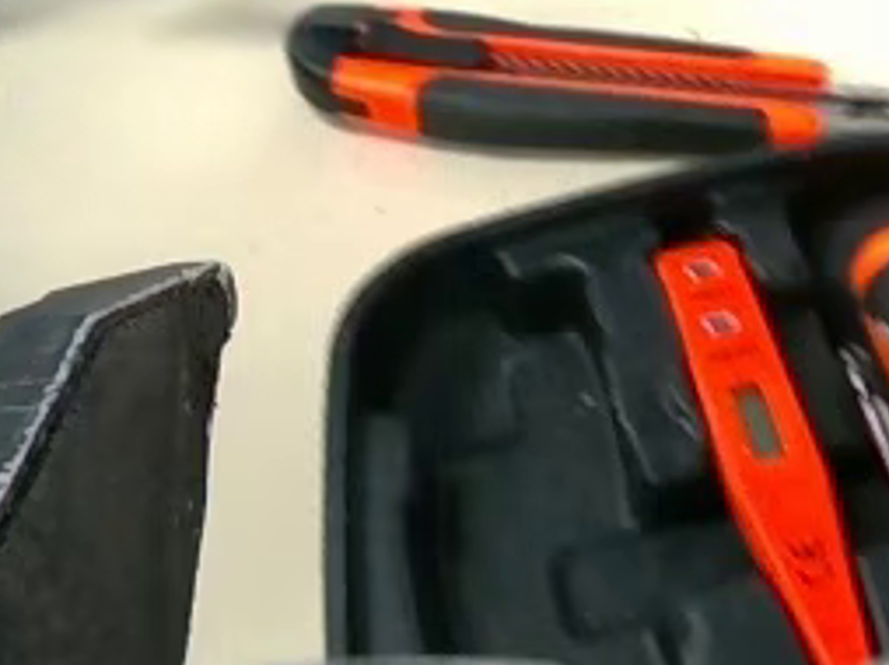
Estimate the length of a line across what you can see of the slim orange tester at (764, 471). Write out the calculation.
True span: about 1.8 cm
Edges: (721, 489), (819, 450)
Span in pixels = sqrt((819 - 721)^2 + (489 - 450)^2) = 105 px
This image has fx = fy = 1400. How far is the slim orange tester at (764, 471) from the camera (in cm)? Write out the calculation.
Depth = focal length * true span / span in pixels = 1400 * 1.8 / 105 = 24.0 cm
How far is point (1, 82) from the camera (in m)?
0.377
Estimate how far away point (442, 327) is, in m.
0.276
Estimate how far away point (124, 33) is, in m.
0.386
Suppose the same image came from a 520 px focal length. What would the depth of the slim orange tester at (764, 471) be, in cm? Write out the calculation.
Depth = focal length * true span / span in pixels = 520 * 1.8 / 105 = 8.9 cm
